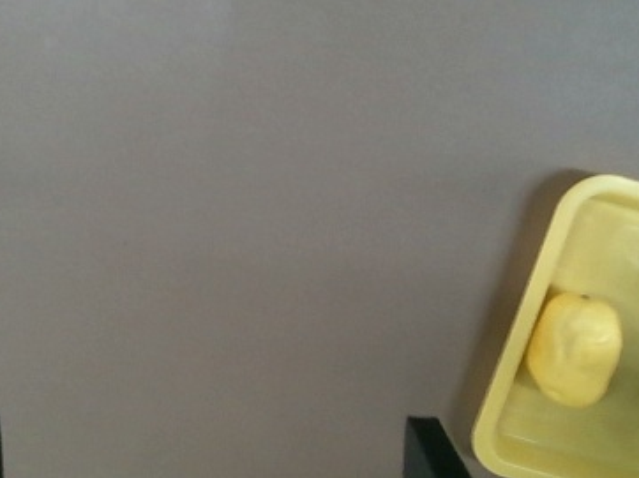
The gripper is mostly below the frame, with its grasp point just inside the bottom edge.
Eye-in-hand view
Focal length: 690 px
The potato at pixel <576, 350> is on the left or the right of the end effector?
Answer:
Right, I think.
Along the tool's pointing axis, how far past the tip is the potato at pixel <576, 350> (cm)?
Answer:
Something like 33.8 cm.
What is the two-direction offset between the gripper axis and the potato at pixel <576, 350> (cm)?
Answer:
Move 25.5 cm to the right and 7.7 cm down.
